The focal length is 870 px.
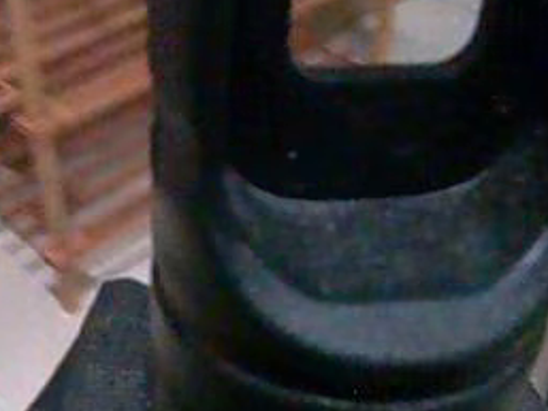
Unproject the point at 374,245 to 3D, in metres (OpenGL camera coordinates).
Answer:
(0.007, -0.003, -0.060)

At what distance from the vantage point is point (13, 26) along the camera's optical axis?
742 mm

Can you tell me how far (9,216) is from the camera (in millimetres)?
1046

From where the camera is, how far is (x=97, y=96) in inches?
32.80

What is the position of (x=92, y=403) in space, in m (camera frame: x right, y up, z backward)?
(-0.015, -0.016, -0.068)

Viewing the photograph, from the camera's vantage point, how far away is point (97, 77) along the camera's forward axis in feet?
2.830

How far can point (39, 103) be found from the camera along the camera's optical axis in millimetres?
797

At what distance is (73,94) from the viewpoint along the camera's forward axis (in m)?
0.838

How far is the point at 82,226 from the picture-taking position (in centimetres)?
101.5

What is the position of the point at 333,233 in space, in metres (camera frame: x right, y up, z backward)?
(0.004, -0.002, -0.060)

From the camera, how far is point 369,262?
0.059 m

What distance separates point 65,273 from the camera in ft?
3.127
